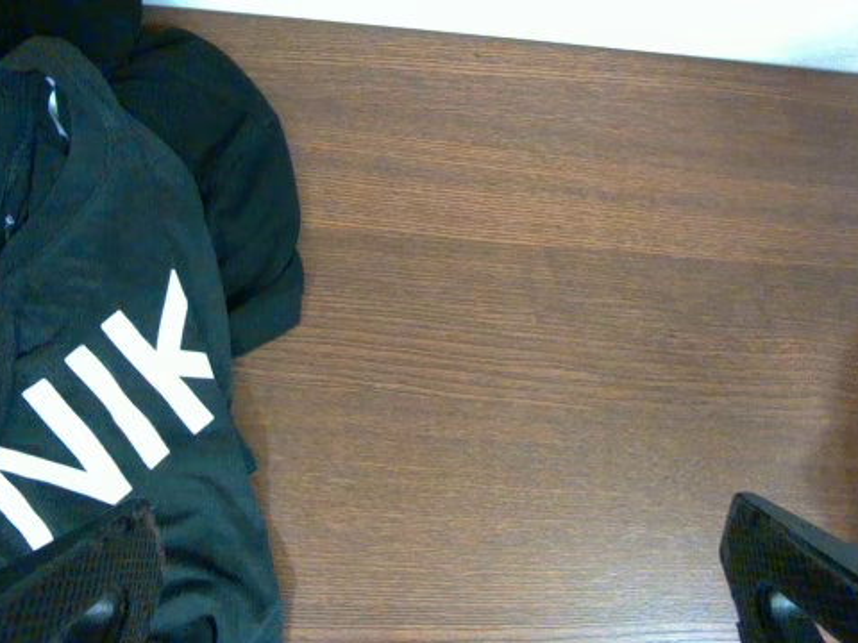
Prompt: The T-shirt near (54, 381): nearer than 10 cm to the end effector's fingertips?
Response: No.

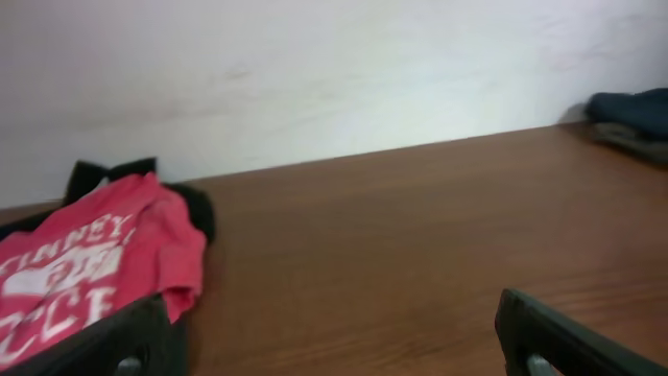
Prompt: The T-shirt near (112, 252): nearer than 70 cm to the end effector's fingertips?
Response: Yes.

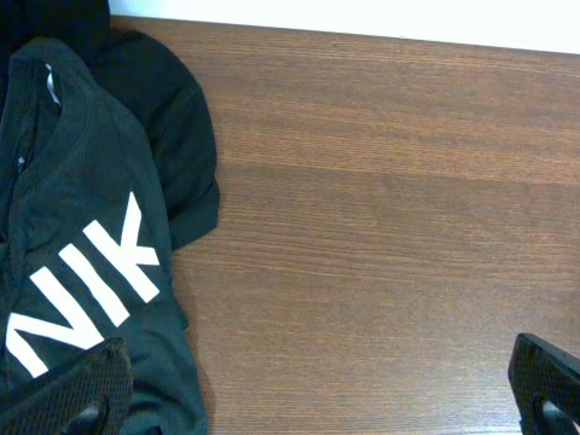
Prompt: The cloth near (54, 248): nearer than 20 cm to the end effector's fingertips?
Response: No.

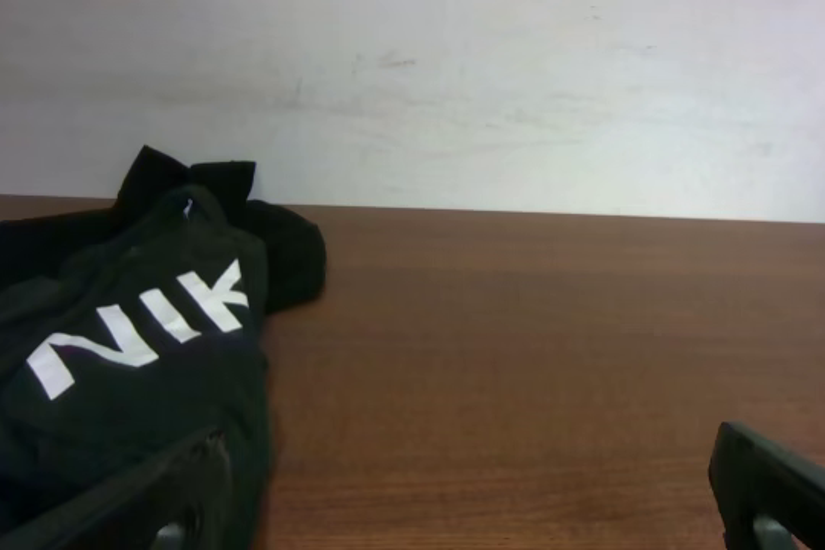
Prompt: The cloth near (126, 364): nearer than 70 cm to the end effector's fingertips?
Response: Yes.

